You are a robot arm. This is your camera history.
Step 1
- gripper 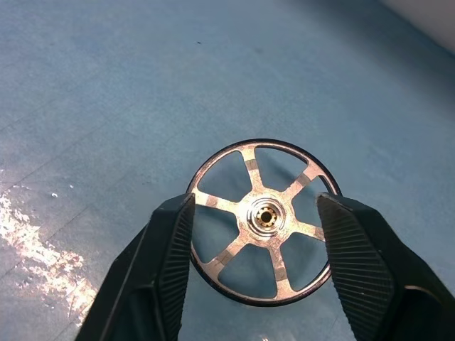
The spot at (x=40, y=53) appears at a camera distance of 19.4 centimeters.
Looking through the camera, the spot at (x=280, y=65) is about 23.3 centimeters away.
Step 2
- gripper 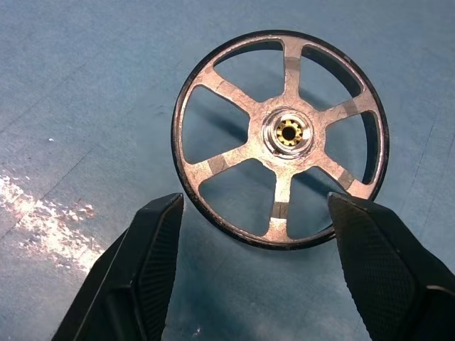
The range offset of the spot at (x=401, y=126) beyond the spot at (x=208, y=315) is 5.6 centimeters.
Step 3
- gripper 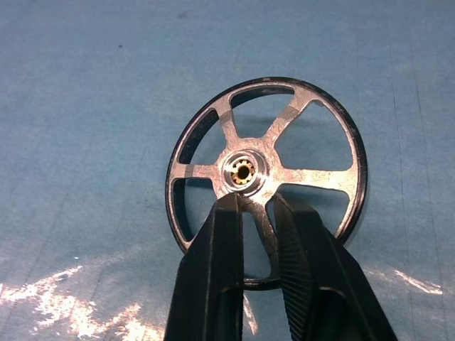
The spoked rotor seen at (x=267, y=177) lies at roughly 10.7 centimeters from the camera.
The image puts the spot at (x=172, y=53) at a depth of 20.9 centimeters.
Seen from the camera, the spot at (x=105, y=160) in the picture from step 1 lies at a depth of 17.1 centimeters.
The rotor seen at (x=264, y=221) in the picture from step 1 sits 12.7 centimeters from the camera.
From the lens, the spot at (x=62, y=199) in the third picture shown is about 16.3 centimeters away.
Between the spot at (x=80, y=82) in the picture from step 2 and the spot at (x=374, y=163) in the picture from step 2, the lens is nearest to the spot at (x=374, y=163) in the picture from step 2.
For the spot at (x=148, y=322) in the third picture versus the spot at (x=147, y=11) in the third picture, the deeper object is the spot at (x=147, y=11) in the third picture.
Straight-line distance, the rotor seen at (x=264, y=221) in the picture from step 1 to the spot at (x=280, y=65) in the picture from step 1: 15.7 centimeters.
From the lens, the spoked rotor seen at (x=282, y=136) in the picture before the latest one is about 11.4 centimeters away.
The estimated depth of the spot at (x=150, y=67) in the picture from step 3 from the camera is 20.5 centimeters.
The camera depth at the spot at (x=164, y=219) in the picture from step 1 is 7.7 centimeters.
